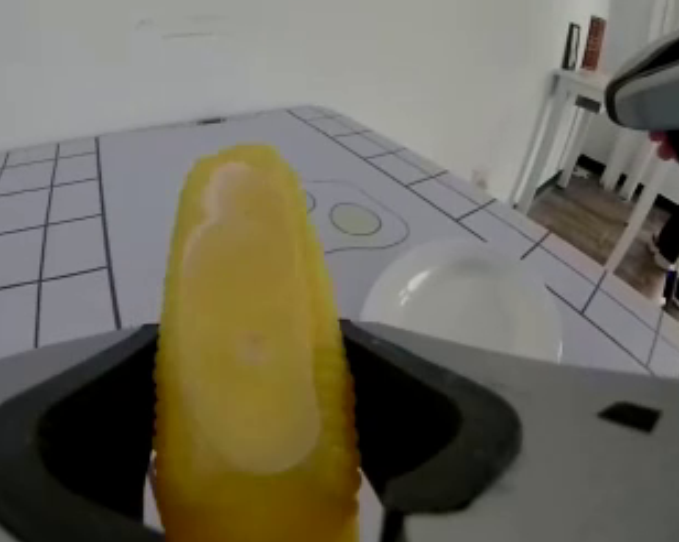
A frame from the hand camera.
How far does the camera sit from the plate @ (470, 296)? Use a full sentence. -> The scene depth at the plate @ (470, 296) is 9.9 inches.
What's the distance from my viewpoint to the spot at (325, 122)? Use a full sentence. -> The camera sees the spot at (325, 122) at a depth of 18.1 inches.
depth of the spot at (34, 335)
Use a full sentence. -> The depth of the spot at (34, 335) is 5.8 inches.
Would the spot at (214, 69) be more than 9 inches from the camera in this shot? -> Yes.
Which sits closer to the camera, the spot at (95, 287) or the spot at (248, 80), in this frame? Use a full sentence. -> From the camera's viewpoint, the closer of the spot at (95, 287) and the spot at (248, 80) is the spot at (95, 287).
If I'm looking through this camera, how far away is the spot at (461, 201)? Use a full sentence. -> From the lens, the spot at (461, 201) is about 14.1 inches away.
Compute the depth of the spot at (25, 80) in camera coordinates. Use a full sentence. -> The range from the camera to the spot at (25, 80) is 8.7 inches.
